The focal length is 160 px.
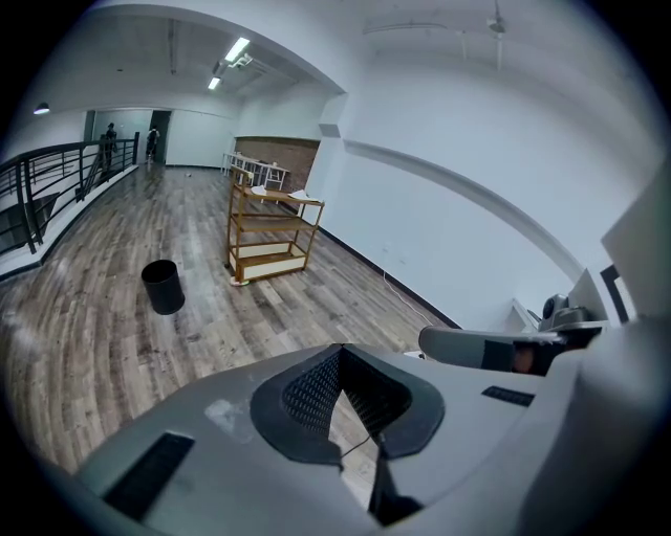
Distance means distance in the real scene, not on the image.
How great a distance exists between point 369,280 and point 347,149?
1931 mm

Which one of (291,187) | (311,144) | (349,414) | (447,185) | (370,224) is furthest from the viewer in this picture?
(291,187)

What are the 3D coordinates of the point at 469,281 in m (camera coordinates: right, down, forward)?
(1.418, 0.142, 1.452)

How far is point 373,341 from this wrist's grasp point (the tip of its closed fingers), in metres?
1.158

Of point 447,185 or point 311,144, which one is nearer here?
point 447,185

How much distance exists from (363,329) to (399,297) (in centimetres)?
79.6

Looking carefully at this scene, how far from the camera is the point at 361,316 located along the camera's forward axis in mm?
1305

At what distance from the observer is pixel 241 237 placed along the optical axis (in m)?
1.647

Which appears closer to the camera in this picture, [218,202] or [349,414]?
[349,414]

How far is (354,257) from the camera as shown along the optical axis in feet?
7.504

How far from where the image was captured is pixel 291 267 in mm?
1390

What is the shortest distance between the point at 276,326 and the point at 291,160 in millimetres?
3221

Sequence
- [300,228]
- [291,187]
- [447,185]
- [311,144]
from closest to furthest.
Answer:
[300,228]
[447,185]
[311,144]
[291,187]

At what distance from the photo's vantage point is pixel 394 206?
182.8cm

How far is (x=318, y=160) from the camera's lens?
2.175 m

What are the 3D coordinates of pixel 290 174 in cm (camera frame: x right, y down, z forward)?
(-97.8, -191.2, 288.5)

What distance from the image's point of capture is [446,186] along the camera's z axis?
142.5 cm

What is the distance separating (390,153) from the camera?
5.550 ft

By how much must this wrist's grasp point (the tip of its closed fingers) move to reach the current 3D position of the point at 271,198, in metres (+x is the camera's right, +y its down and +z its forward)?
(-0.421, -0.478, 0.767)

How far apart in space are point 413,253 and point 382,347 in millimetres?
1178

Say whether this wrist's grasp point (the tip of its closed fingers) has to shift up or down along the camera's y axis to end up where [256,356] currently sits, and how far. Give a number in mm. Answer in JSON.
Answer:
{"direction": "down", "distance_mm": 425}

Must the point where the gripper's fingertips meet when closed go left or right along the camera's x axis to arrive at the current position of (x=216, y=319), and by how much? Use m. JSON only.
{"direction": "left", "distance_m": 0.747}

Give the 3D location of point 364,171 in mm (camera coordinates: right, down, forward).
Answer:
(343, -1327, 1960)

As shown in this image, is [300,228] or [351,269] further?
[351,269]

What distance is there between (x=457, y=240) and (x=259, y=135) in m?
5.022

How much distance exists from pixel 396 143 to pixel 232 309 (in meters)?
2.275

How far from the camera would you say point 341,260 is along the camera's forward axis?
204.6 centimetres
